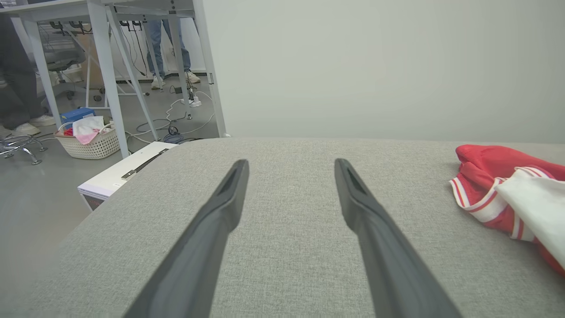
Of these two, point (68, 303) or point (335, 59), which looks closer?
point (68, 303)

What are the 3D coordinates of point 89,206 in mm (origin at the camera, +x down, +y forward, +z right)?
(192, 724, -667)

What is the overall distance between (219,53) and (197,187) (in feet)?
1.546

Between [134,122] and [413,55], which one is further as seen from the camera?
[134,122]

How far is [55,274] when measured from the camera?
0.227 m

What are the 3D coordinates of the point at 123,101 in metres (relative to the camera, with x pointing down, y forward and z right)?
(-0.509, 2.159, -1.616)

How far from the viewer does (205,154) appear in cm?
43.2

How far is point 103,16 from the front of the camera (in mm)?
795

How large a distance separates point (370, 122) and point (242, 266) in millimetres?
607

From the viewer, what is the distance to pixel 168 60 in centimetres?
267.6

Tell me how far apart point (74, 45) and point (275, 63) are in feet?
8.274

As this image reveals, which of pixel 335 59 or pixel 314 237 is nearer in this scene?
pixel 314 237

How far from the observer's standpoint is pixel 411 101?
63.6 centimetres

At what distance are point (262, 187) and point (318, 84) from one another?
0.438 meters

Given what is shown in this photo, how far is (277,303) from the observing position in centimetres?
19.2

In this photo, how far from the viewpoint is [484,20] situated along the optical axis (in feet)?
1.658

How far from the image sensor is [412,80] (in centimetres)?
60.5

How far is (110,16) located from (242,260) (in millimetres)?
1368

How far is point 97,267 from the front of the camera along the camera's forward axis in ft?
0.754

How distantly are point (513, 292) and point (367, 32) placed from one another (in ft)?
1.912

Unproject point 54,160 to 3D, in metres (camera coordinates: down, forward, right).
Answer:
(0.052, 1.219, -1.352)

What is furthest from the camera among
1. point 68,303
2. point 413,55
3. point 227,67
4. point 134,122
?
point 134,122

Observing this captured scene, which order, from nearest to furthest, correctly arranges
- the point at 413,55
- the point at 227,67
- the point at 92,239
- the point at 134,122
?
1. the point at 92,239
2. the point at 413,55
3. the point at 227,67
4. the point at 134,122
